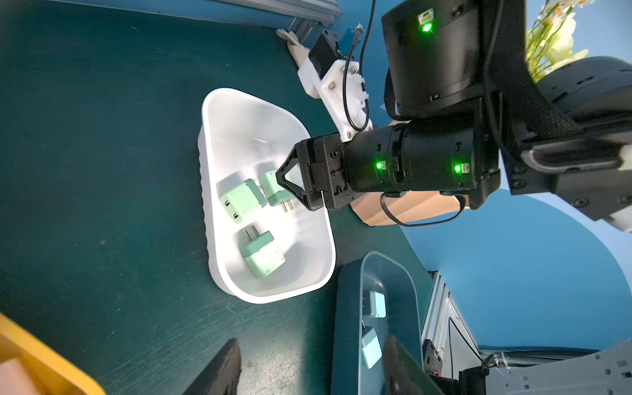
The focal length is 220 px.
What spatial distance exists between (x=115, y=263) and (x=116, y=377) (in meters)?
0.090

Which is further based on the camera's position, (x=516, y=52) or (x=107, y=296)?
(x=107, y=296)

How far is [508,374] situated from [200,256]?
48.8 cm

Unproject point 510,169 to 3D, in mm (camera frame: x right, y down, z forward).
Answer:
(125, -24, 139)

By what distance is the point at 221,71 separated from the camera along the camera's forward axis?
342mm

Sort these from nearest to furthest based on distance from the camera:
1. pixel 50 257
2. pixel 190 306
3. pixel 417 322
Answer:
pixel 50 257 < pixel 190 306 < pixel 417 322

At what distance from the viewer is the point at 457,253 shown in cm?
59.1

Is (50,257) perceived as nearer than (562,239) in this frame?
Yes

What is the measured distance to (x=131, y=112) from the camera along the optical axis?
0.248 metres

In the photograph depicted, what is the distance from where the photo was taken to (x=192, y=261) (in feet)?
0.806

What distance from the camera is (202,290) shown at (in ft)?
0.801

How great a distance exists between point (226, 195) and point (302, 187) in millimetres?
94

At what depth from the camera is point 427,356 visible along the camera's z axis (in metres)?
0.483

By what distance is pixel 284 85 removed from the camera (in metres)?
0.431

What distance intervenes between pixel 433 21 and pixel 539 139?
0.279 ft

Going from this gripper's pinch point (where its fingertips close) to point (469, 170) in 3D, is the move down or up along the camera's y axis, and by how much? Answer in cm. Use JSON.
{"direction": "up", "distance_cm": 7.4}

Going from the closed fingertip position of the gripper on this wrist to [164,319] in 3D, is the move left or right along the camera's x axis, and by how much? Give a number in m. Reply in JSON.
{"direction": "left", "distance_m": 0.145}

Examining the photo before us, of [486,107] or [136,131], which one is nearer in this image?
[486,107]

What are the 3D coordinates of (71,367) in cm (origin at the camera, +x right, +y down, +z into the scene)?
(-14.7, 9.0, 13.4)

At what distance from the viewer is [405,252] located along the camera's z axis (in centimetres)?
56.5

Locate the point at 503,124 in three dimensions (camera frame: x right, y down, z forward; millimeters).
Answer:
(115, -48, 132)

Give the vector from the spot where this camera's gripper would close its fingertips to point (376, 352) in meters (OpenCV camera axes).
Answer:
(0.107, 0.174, 0.274)

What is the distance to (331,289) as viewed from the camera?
36.3cm

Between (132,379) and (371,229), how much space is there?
1.395 ft

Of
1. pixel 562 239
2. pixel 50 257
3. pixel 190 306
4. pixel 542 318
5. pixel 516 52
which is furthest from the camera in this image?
pixel 542 318

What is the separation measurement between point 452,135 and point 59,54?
14.46 inches

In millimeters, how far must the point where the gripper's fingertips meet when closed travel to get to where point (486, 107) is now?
152
